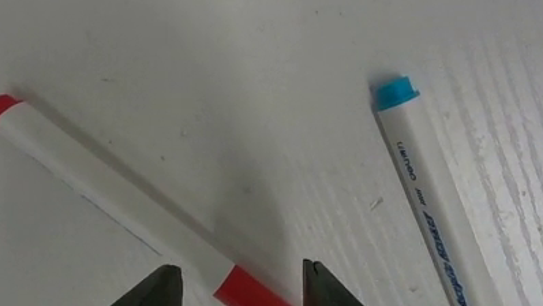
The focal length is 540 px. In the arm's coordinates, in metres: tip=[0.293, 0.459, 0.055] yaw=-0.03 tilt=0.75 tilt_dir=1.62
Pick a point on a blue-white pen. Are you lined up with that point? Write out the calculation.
Blue-white pen: pixel (441, 224)
Where the gripper would land if it went straight down: (250, 255)
Offset right in the image ≈ 0.059 m
Offset up in the image ≈ 0.011 m
Image right, in the arm's axes = (cos(yaw), sin(yaw)) = (cos(-0.03), sin(-0.03)) = (1.000, -0.030)
Image up, in the arm's axes = (-sin(yaw), cos(yaw)) = (0.030, 1.000)
Move = offset right × image right + offset up × image up = 0.059 × (1.000, -0.030) + 0.011 × (0.030, 1.000) = (0.059, 0.009) m
New position = tip + move = (0.293, 0.459) + (0.059, 0.009) = (0.352, 0.468) m
Length of the move = √(0.059² + 0.009²) = 0.060 m
Lined up (within 0.02 m)? 0.060 ≥ 0.02, so no
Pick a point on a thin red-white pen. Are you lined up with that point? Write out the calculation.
Thin red-white pen: pixel (128, 209)
Where the gripper would land if it went straight down: (250, 255)
Offset right in the image ≈ -0.038 m
Offset up in the image ≈ 0.015 m
Image right, in the arm's axes = (cos(yaw), sin(yaw)) = (cos(-0.03), sin(-0.03)) = (1.000, -0.030)
Image up, in the arm's axes = (-sin(yaw), cos(yaw)) = (0.030, 1.000)
Move = offset right × image right + offset up × image up = -0.038 × (1.000, -0.030) + 0.015 × (0.030, 1.000) = (-0.038, 0.016) m
New position = tip + move = (0.293, 0.459) + (-0.038, 0.016) = (0.255, 0.475) m
Length of the move = √((-0.038)² + 0.016²) = 0.041 m
Lined up (within 0.02 m)? 0.041 ≥ 0.02, so no
